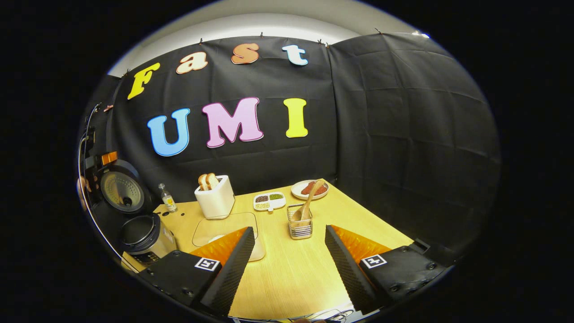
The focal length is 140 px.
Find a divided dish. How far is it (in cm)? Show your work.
Pixel: (269, 202)
Edges: (253, 204), (285, 200)
Size in pixels = √((285 − 253)² + (204 − 200)²) = 32 px
Physical size ≈ 17.0 cm
Distance from the camera = focal length × physical size / size in pixels = 140 × 17.0 / 32 = 74.4 cm
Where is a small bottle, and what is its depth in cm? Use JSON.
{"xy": [168, 202], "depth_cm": 58.8}
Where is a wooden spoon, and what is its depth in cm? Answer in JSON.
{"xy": [306, 202], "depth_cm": 46.8}
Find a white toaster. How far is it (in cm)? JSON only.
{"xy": [215, 201], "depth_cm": 56.6}
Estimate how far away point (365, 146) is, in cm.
93.2
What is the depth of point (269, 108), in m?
0.892
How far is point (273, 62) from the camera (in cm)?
80.1
